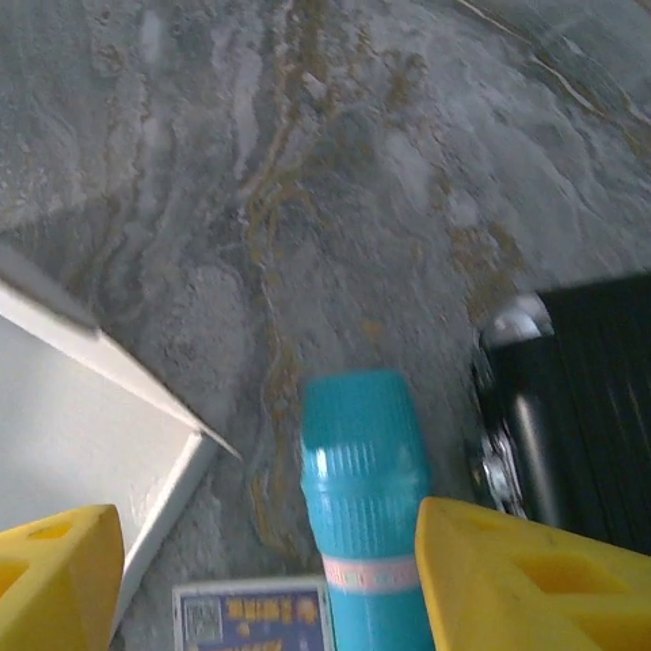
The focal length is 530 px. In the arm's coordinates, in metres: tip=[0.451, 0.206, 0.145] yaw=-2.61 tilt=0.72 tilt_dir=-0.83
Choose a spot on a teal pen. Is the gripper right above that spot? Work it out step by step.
Teal pen: at (366, 490)
Going straight down, the gripper lands at: (315, 497)
Error right in the picture ≈ 0.018 m
Error up in the picture ≈ 0.002 m
Picture right, in the arm's axes = (cos(yaw), sin(yaw)) = (cos(-2.61), sin(-2.61)) = (-0.862, -0.507)
Picture up, in the arm's axes = (-sin(yaw), cos(yaw)) = (0.507, -0.862)
Move = error right × picture right + error up × picture up = 0.018 × (-0.862, -0.507) + 0.002 × (0.507, -0.862) = (-0.015, -0.011) m
Goal = tip + move = (0.451, 0.206) + (-0.015, -0.011) = (0.436, 0.195) m
Length of the move = √((-0.015)² + (-0.011)²) = 0.019 m
Lined up (within 0.02 m)? 0.019 < 0.02, so yes
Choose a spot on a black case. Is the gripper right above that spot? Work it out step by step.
Black case: at (608, 393)
Going straight down, the gripper lands at: (315, 497)
Error right in the picture ≈ 0.083 m
Error up in the picture ≈ 0.027 m
Picture right, in the arm's axes = (cos(yaw), sin(yaw)) = (cos(-2.61), sin(-2.61)) = (-0.862, -0.507)
Picture up, in the arm's axes = (-sin(yaw), cos(yaw)) = (0.507, -0.862)
Move = error right × picture right + error up × picture up = 0.083 × (-0.862, -0.507) + 0.027 × (0.507, -0.862) = (-0.058, -0.065) m
Goal = tip + move = (0.451, 0.206) + (-0.058, -0.065) = (0.393, 0.141) m
Length of the move = √((-0.058)² + (-0.065)²) = 0.087 m
Lined up (within 0.02 m)? 0.087 ≥ 0.02, so no
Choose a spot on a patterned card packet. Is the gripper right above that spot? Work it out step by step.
Patterned card packet: at (250, 615)
Going straight down, the gripper lands at: (315, 497)
Error right in the picture ≈ -0.028 m
Error up in the picture ≈ -0.043 m
Picture right, in the arm's axes = (cos(yaw), sin(yaw)) = (cos(-2.61), sin(-2.61)) = (-0.862, -0.507)
Picture up, in the arm's axes = (-sin(yaw), cos(yaw)) = (0.507, -0.862)
Move = error right × picture right + error up × picture up = -0.028 × (-0.862, -0.507) + (-0.043) × (0.507, -0.862) = (0.002, 0.051) m
Goal = tip + move = (0.451, 0.206) + (0.002, 0.051) = (0.453, 0.257) m
Length of the move = √(0.002² + 0.051²) = 0.051 m
Lined up (within 0.02 m)? 0.051 ≥ 0.02, so no
